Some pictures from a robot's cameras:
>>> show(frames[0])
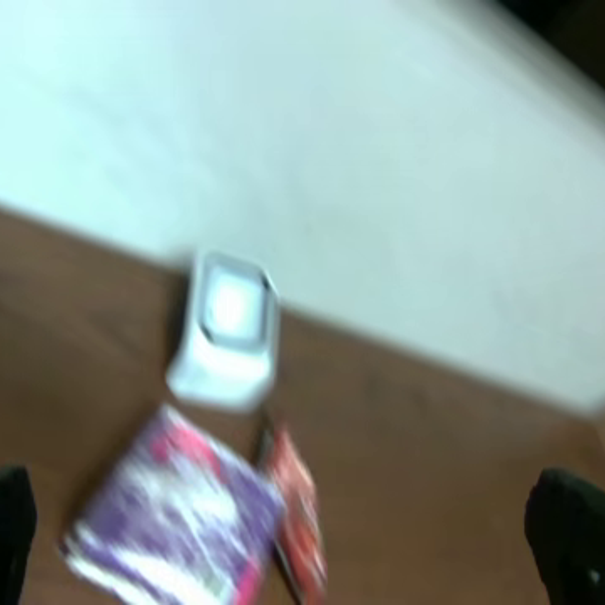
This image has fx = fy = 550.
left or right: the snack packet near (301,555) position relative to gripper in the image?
Right
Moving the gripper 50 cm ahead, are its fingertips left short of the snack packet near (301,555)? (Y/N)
N
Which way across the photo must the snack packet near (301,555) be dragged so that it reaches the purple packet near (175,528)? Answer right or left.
Left
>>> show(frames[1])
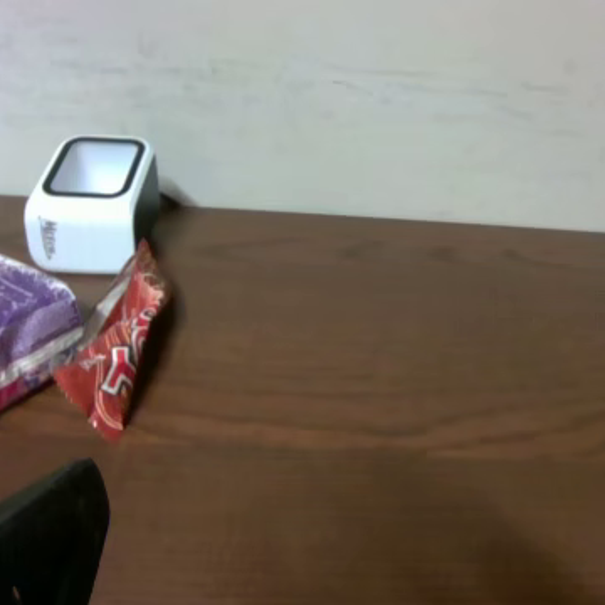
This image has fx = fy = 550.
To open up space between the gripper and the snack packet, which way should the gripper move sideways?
Right
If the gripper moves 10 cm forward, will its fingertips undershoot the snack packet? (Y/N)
Y
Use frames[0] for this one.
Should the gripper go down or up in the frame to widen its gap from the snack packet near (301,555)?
Up
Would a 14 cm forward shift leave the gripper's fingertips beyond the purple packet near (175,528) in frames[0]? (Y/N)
N
